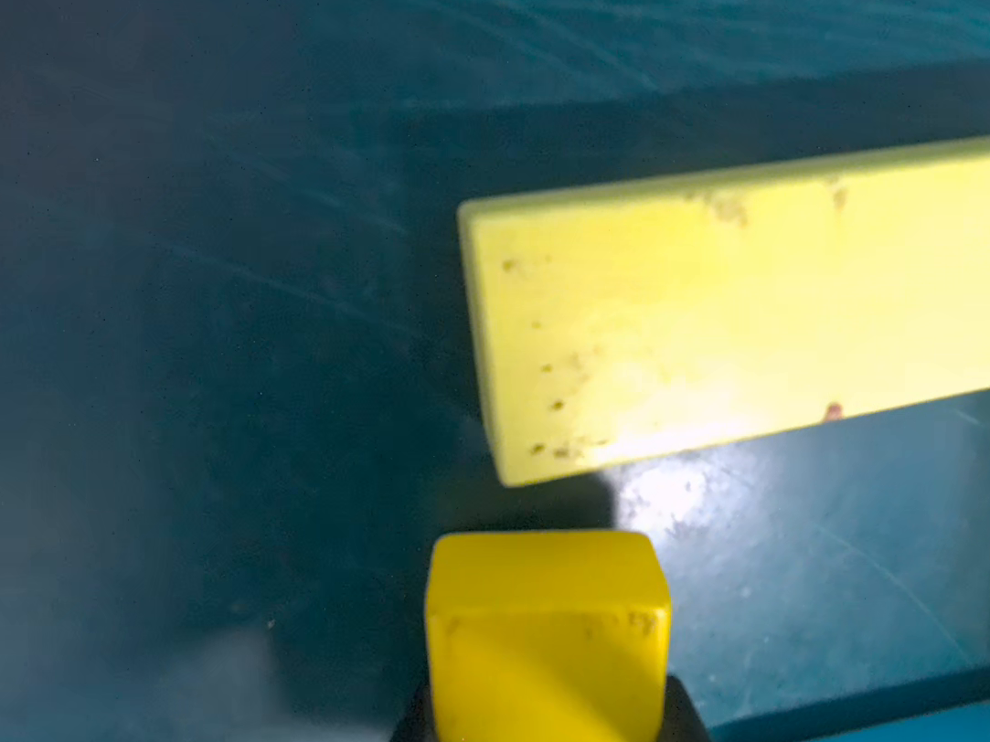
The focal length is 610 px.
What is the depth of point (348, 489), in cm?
8.0
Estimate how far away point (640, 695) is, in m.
0.074
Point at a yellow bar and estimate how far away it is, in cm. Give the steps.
Location: (746, 302)
Endpoints: (818, 158), (850, 415)
Apparent size = √((850 - 818)² + (415 - 158)²) = 259 px
True size ≈ 2.9 cm
Depth = focal length × true size / apparent size = 610 × 2.9 / 259 = 6.8 cm
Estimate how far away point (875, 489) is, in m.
0.099
